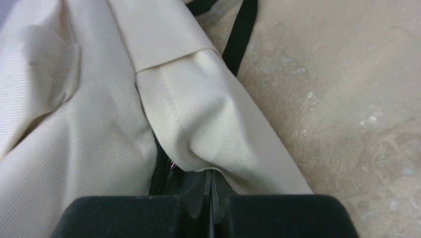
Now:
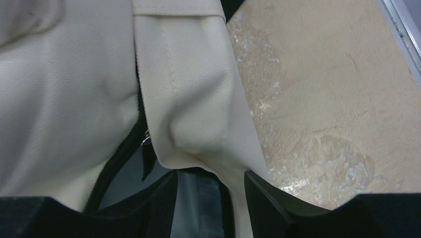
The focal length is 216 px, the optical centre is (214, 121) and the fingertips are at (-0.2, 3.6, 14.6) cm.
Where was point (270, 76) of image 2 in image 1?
[301, 88]
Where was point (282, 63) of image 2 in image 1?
[310, 70]
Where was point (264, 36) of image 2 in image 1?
[282, 53]
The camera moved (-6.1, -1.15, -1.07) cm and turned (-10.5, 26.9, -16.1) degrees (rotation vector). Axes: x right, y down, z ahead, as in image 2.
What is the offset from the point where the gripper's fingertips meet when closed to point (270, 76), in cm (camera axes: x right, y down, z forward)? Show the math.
Same point in image 1: (301, 88)
Lens distortion: small
With the camera's turn undone = (301, 88) rotated by (10.5, -26.9, 16.1) degrees = (208, 61)
Parallax in x = 208 - 270 = -62 px
Pixels from centre = 208 - 214 = -6 px
Depth = (focal length × move right - pixels from centre × move ahead) / parallax = (216 × (-6.1) - (-6) × (-1.07)) / (-62) = (-1317.6 - 6.42) / (-62) = -1324.02 / (-62) = 21.4 cm
Right of the camera = (x - centre x) × depth / focal length = (270 - 214) × 21.4 / 216 = 5.5 cm
Down from the camera = (y - centre y) × depth / focal length = (76 - 121) × 21.4 / 216 = -4.5 cm
From the fingertips = (right, down, depth) - fingertips = (5.5, -4.5, 21.4) - (-0.2, 3.6, 14.6) = (5.7, -8.1, 6.8) cm
Between the fingers? no
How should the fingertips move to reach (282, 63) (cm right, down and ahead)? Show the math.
Same point in image 1: (310, 70)
Lens distortion: small
With the camera's turn undone = (310, 70) rotated by (10.5, -26.9, 16.1) degrees = (221, 47)
Parallax in x = 221 - 282 = -61 px
Pixels from centre = 221 - 214 = 7 px
Depth = (focal length × move right - pixels from centre × move ahead) / parallax = (216 × (-6.1) - 7 × (-1.07)) / (-61) = (-1317.6 - (-7.49)) / (-61) = -1310.11 / (-61) = 21.5 cm
Right of the camera = (x - centre x) × depth / focal length = (282 - 214) × 21.5 / 216 = 6.8 cm
Down from the camera = (y - centre y) × depth / focal length = (63 - 121) × 21.5 / 216 = -5.8 cm
From the fingertips = (right, down, depth) - fingertips = (6.8, -5.8, 21.5) - (-0.2, 3.6, 14.6) = (7.0, -9.4, 6.9) cm
Between the fingers? no
